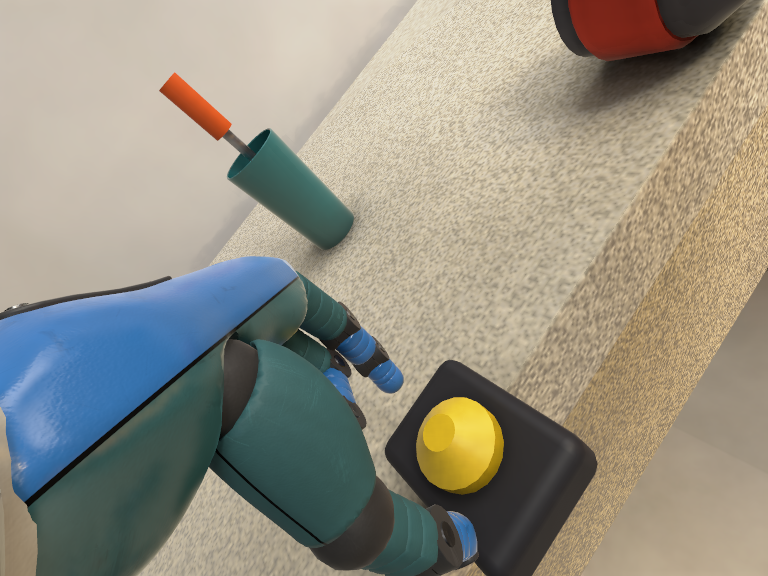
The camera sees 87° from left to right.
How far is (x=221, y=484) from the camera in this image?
35.8cm

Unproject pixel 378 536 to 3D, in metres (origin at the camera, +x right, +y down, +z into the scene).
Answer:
(-0.001, 0.057, 0.092)

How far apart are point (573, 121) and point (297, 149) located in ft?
2.044

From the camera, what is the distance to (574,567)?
0.449 metres

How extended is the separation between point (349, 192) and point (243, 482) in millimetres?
470

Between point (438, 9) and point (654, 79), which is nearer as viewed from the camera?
point (654, 79)

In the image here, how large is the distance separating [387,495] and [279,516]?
0.028m

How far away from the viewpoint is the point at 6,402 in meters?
0.049

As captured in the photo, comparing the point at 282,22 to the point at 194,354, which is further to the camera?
the point at 282,22

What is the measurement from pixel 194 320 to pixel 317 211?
1.205ft

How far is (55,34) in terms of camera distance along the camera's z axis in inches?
23.42

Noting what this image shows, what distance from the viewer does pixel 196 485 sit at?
6.9cm

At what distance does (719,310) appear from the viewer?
0.464 metres

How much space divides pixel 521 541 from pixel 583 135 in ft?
0.919

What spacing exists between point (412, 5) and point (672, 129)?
0.808 m

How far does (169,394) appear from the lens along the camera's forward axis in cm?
6.2

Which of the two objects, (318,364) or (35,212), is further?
(35,212)

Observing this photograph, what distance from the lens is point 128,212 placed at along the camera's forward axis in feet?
2.309

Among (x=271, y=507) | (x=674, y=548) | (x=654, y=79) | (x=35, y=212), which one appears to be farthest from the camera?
(x=674, y=548)

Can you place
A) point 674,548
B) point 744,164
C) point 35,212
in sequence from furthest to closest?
point 674,548 > point 35,212 > point 744,164

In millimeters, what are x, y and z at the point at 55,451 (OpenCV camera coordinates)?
(-40, 20, 48)

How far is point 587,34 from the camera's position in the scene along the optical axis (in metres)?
0.284

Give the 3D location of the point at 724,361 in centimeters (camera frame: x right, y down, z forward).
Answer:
(69.8, 15.1, 82.2)
